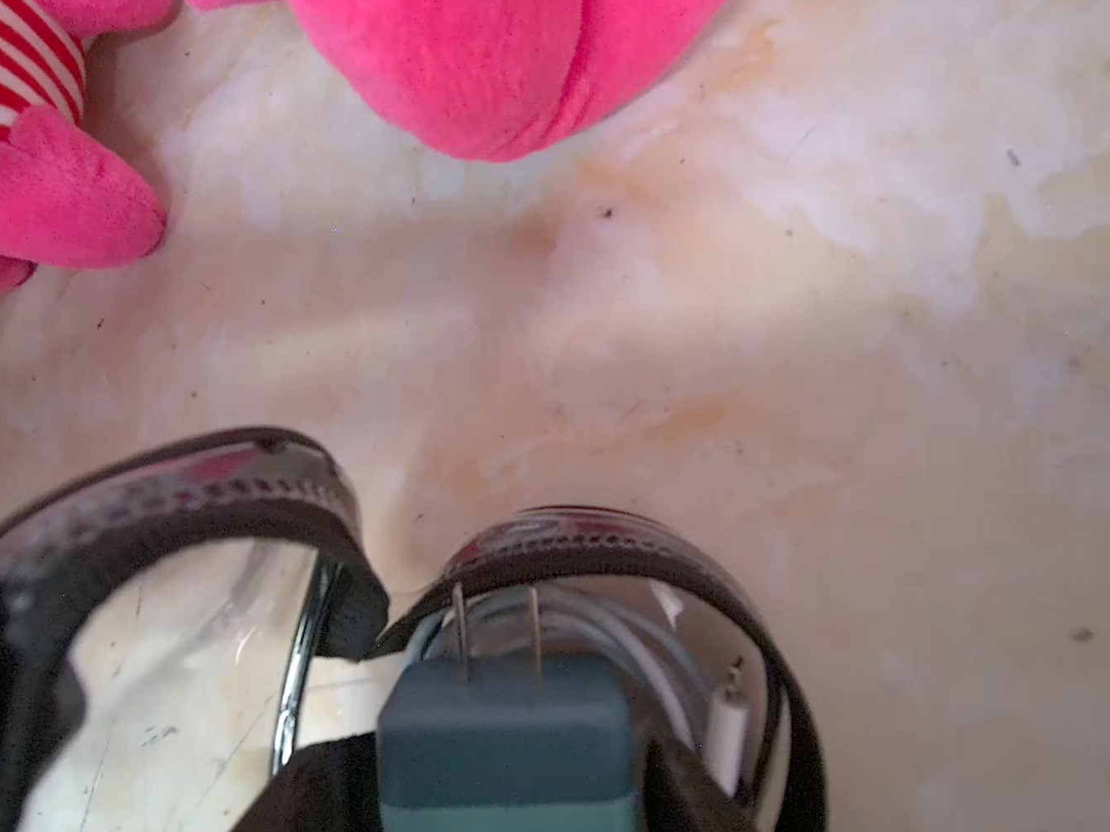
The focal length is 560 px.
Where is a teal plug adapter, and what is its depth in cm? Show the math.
Pixel: (508, 814)
Edge pixels: (381, 821), (642, 811)
Size in the image = √((642 − 381)² + (821 − 811)²) = 261 px
Actual size ≈ 3.7 cm
Depth = focal length × actual size / size in the image = 560 × 3.7 / 261 = 7.9 cm
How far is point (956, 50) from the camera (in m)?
0.11
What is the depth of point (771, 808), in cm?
10.6
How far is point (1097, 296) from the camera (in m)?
0.10
